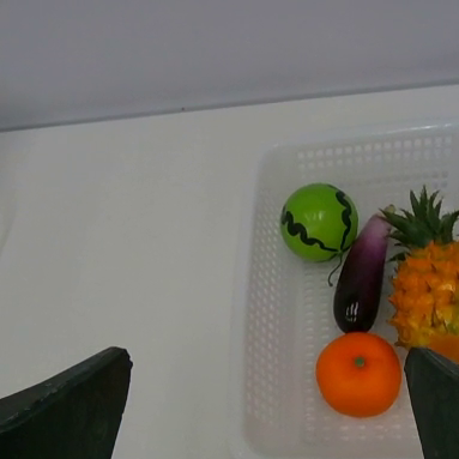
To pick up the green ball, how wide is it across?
~79 mm.
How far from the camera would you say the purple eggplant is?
~456 mm.
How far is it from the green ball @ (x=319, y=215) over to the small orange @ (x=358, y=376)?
~166 mm.
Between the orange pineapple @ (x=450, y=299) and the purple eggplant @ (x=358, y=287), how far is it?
~102 mm.
